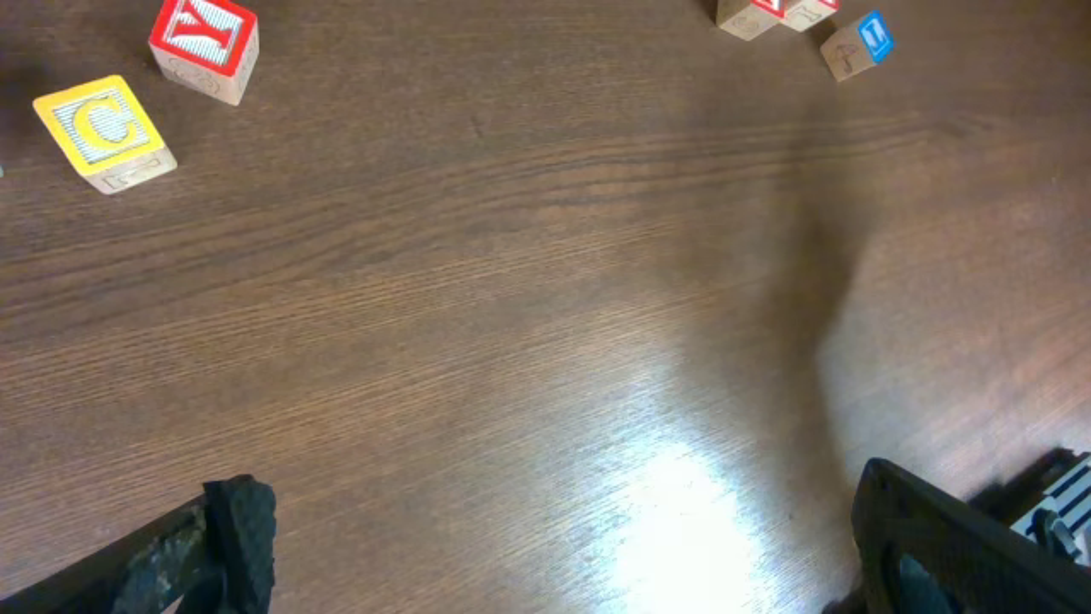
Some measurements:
Input: What's the grasp width for the yellow-faced block at (96, 120)? In millimeters, please.
Output: around 30 millimetres
Input: The cube at (858, 48) and the yellow-faced block at (96, 120): which one is nearer to the camera?
Output: the yellow-faced block
Input: How far apart are the cube at (858, 48) and the yellow-faced block at (96, 120) in real space, point to point? In millimeters, please.
Output: around 452 millimetres
